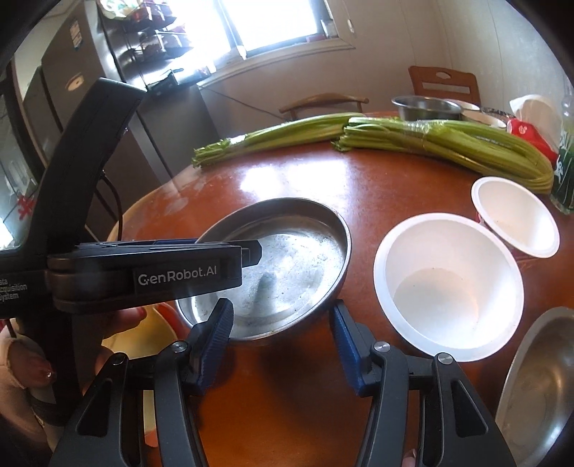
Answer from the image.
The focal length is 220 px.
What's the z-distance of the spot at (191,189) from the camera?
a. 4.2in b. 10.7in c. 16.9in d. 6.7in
c. 16.9in
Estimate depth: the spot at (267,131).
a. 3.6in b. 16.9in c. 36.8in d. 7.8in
b. 16.9in
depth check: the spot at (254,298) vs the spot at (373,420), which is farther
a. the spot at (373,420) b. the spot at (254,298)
b. the spot at (254,298)
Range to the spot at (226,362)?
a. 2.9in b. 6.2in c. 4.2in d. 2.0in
b. 6.2in
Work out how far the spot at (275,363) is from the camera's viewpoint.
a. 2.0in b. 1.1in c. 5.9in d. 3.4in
c. 5.9in
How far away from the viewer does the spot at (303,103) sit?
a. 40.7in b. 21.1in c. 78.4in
a. 40.7in
